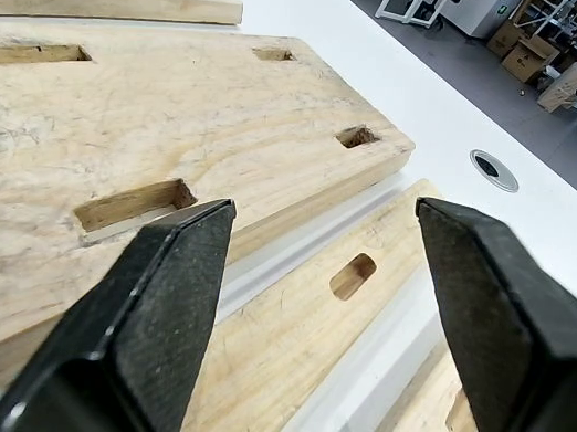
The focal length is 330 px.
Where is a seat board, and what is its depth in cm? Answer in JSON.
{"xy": [144, 123], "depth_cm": 14.0}
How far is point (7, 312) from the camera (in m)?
0.080
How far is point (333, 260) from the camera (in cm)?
14.5
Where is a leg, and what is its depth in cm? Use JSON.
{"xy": [310, 326], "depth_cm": 12.2}
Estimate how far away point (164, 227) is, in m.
0.073
